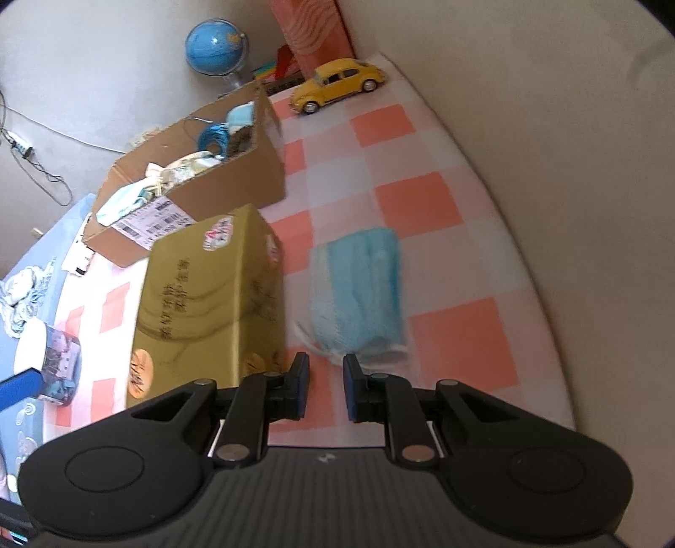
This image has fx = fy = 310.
Camera-to-blue face mask @ column 359, row 295 range? Answer in inches.
about 6.8 inches
How far away does the gold tissue pack @ column 211, row 295 sit from the point where this was shot? Answer in inches.
about 6.7 inches
Estimate the camera's range to the surface at column 350, row 167. Answer in inches.
about 10.3 inches
Who's closer to the camera, the surface at column 454, row 439 or the surface at column 260, row 234?
the surface at column 454, row 439
Guess how far the surface at column 203, row 77 is from the lens. Answer in inches.
about 37.0 inches
In this image, is the surface at column 472, row 166 over 20 inches away from the camera? (Y/N)
N
Could you work out the distance between the gold tissue pack @ column 211, row 295 and the surface at column 171, row 235? Answer in inches.
about 3.0 inches
Please verify whether the lens is less than 3.4 inches from the surface at column 171, row 235. (Y/N)
N
